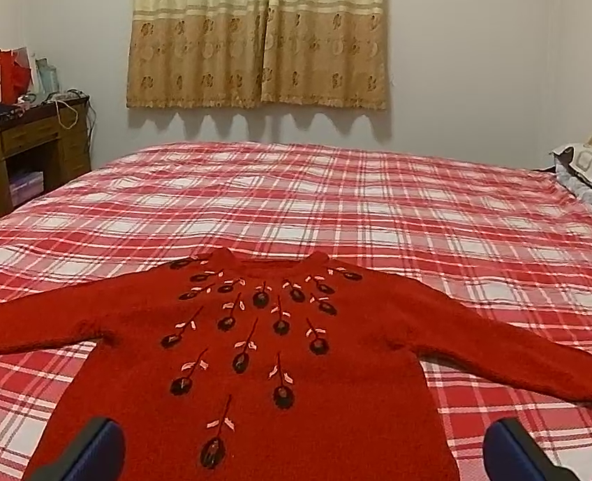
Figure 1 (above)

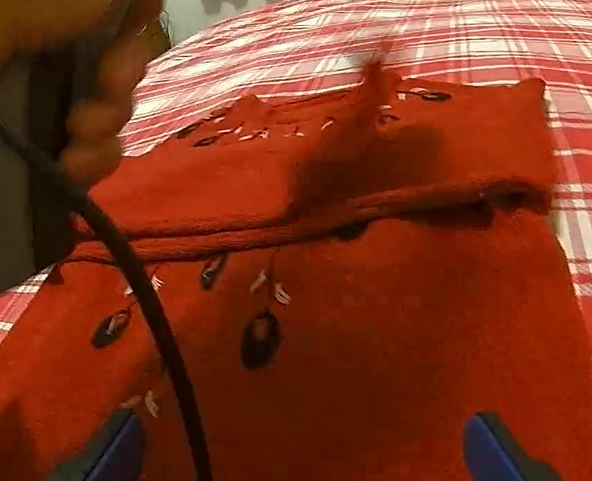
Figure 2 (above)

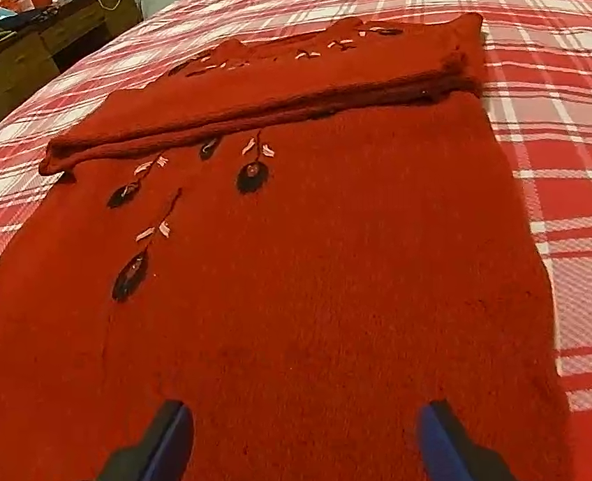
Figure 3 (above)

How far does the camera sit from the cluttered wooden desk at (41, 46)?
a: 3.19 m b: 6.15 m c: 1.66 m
c
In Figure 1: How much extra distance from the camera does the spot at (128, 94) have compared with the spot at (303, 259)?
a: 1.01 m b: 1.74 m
b
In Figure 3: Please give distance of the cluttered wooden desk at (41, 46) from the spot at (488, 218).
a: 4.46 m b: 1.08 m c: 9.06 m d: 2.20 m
d
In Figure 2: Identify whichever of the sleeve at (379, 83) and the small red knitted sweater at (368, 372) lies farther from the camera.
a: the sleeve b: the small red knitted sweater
a
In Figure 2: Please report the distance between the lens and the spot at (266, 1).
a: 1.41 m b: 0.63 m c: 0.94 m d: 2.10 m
d
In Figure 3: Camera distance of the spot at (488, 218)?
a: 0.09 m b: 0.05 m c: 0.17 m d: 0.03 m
c
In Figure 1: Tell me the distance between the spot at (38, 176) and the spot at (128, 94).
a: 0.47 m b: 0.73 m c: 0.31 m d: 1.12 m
b
